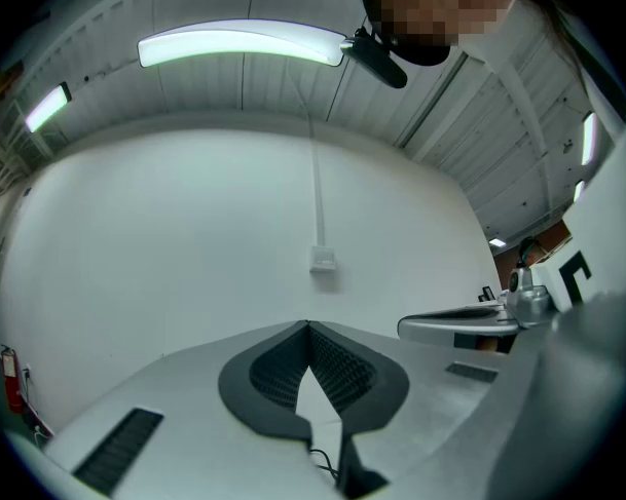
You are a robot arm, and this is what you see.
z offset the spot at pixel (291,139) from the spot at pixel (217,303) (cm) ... 39
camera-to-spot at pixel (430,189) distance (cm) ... 104
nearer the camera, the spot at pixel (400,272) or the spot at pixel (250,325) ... spot at pixel (250,325)
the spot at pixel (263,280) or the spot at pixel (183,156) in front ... spot at pixel (263,280)
